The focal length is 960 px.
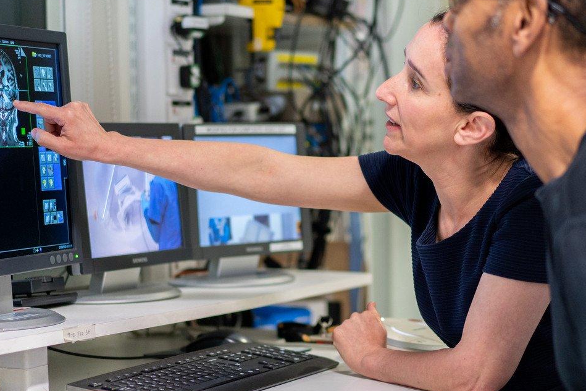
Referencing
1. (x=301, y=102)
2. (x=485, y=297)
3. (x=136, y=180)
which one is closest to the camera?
(x=485, y=297)

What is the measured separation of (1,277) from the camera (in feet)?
5.18

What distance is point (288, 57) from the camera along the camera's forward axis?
3055 mm

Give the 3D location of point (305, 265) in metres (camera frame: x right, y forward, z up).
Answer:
(0.04, 2.89, -0.21)

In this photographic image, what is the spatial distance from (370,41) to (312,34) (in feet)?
0.75

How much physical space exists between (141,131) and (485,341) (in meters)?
0.88

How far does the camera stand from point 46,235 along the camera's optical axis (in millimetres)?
1645

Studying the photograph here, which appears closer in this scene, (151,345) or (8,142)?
(8,142)

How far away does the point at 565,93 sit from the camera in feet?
3.51

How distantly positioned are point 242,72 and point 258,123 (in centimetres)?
79

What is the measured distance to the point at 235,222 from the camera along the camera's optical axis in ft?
7.15

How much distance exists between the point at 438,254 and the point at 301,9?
1.51 m

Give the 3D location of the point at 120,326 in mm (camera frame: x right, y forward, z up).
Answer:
(-288, 1614, -219)

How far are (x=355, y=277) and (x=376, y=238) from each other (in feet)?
4.44

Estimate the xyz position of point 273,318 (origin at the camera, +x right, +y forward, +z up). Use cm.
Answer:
(-5, 258, -33)

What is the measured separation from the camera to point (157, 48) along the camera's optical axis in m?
2.37

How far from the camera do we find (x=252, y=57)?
9.92ft

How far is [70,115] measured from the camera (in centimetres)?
162

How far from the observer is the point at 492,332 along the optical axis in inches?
55.2

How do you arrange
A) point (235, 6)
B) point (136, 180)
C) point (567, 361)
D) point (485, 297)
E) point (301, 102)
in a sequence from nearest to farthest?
point (567, 361) < point (485, 297) < point (136, 180) < point (235, 6) < point (301, 102)

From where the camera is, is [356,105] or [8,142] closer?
[8,142]

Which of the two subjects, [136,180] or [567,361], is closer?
[567,361]

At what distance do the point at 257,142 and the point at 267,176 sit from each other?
1.61 feet
